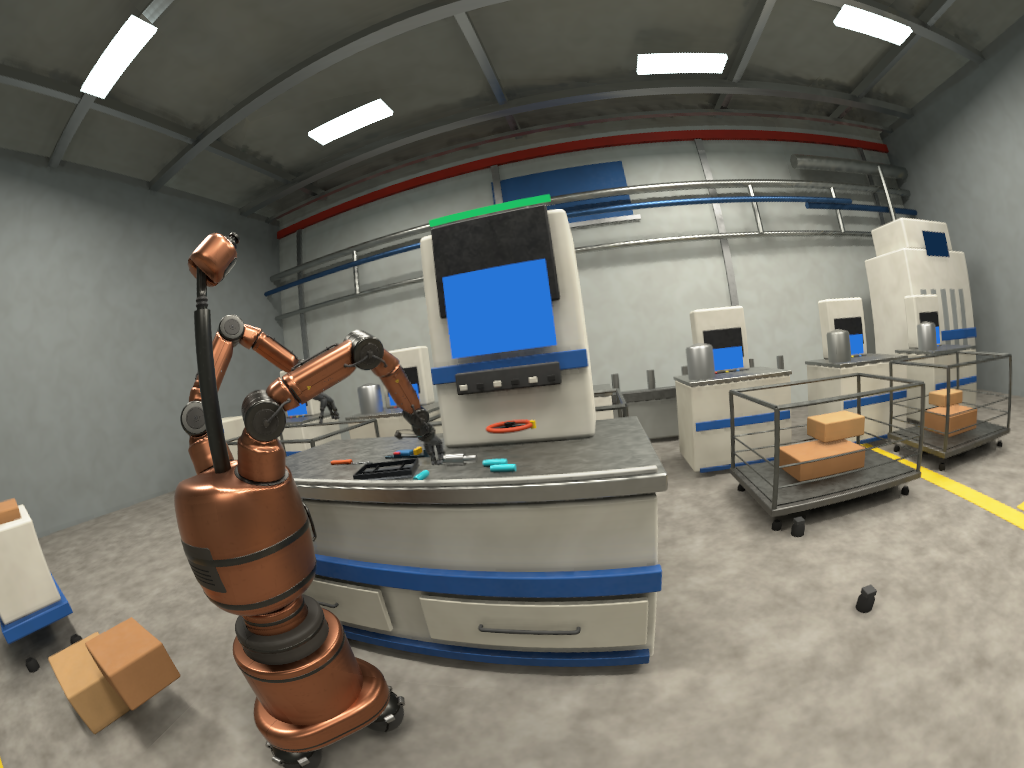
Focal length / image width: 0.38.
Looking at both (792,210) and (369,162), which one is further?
(369,162)

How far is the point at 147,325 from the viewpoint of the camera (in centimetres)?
400.5

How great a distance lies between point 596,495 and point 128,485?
20.405 feet

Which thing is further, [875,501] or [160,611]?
[875,501]

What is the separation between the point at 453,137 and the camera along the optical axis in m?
5.704

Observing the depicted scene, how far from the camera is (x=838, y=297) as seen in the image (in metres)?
4.786

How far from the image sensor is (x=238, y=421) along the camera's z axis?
13.160 ft

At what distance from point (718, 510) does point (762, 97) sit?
6.607 meters

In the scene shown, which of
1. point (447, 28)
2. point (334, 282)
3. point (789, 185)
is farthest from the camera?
point (334, 282)

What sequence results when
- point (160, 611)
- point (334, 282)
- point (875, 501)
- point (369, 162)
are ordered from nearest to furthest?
point (160, 611)
point (875, 501)
point (369, 162)
point (334, 282)

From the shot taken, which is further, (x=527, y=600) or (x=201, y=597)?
(x=201, y=597)

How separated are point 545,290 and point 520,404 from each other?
1.686 ft

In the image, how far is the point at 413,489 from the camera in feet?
4.190

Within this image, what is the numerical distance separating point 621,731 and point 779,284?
6338 millimetres

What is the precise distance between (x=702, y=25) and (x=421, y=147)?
4944 millimetres

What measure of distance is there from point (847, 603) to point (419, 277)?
6.498 m

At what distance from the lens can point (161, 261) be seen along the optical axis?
13.766 feet

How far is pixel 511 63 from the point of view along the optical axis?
3.923 meters

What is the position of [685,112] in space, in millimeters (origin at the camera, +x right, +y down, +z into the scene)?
(2751, -4305, 4672)

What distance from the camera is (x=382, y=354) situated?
1003 millimetres

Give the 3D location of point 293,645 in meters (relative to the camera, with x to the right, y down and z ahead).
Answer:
(-0.610, 0.730, 0.790)

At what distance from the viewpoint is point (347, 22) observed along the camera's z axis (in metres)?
2.639

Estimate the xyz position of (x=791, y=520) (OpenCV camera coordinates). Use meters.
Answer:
(1.833, 0.895, 1.976)
